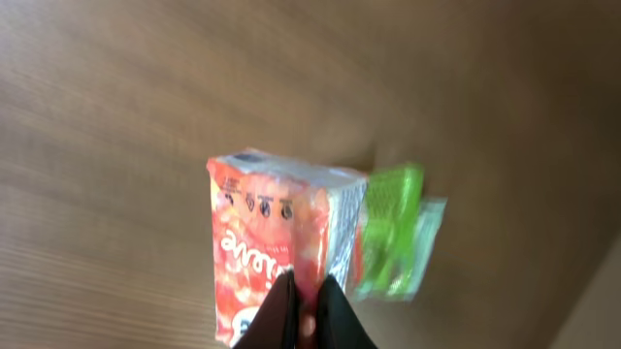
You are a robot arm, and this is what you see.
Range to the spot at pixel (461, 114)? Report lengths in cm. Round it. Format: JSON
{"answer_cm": 37}
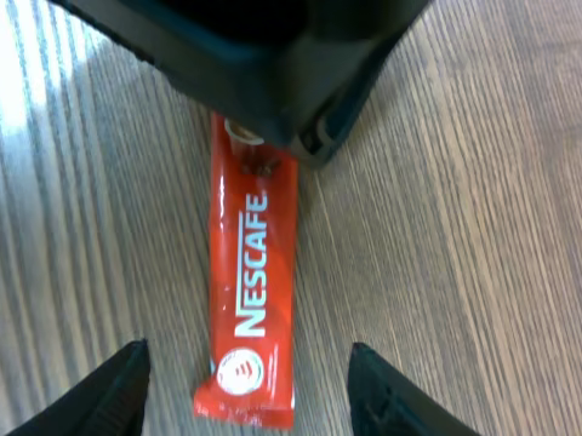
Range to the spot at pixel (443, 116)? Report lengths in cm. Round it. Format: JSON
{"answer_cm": 16}
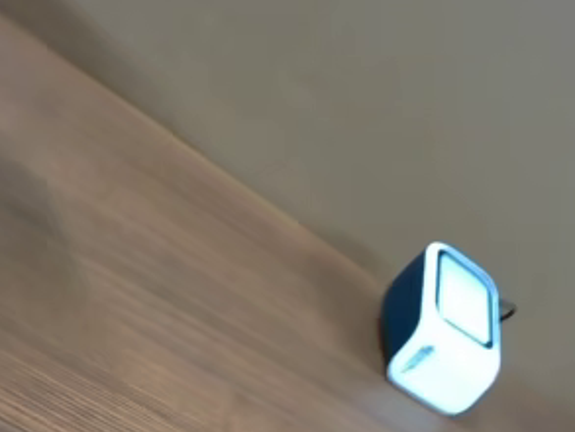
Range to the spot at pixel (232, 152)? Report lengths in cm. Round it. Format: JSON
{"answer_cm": 62}
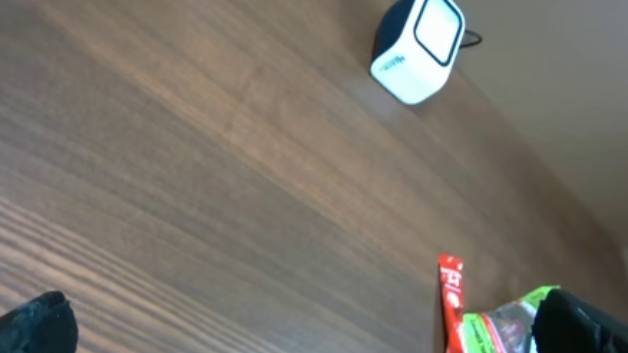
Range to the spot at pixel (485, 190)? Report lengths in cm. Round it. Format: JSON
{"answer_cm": 68}
